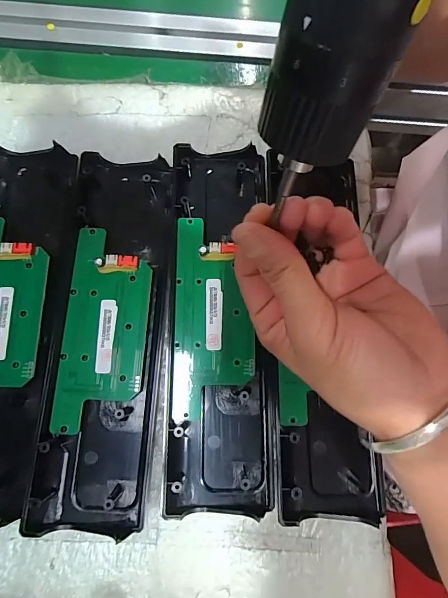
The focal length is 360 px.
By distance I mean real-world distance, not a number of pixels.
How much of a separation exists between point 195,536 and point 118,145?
0.940 ft

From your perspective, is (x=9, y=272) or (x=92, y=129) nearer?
(x=9, y=272)

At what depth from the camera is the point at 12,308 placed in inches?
9.52

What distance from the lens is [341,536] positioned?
0.224 metres

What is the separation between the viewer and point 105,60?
1.017ft

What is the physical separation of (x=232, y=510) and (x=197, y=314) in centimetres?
12.5

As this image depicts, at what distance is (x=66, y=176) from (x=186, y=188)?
3.59 inches

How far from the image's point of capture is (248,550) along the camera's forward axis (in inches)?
8.79

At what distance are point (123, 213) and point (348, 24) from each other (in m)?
0.211

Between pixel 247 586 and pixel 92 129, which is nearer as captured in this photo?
pixel 247 586

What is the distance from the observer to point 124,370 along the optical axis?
0.770 feet

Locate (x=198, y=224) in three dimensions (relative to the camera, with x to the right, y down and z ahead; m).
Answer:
(-0.018, -0.054, 0.258)

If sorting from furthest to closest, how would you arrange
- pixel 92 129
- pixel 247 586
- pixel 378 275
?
1. pixel 92 129
2. pixel 247 586
3. pixel 378 275

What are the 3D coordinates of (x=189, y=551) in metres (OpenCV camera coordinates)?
(-0.022, 0.158, 0.223)

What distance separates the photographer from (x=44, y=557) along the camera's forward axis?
22.0 cm

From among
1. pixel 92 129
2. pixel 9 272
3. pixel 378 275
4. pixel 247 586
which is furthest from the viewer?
pixel 92 129

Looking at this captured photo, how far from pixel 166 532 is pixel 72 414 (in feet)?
0.313

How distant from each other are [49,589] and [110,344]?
0.491ft

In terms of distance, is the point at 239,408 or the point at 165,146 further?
the point at 165,146

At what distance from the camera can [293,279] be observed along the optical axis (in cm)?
14.8

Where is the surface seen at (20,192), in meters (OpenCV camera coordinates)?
(-0.153, -0.080, 0.267)

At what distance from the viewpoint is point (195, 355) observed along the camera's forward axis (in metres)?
0.238

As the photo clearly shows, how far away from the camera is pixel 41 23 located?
12.39 inches
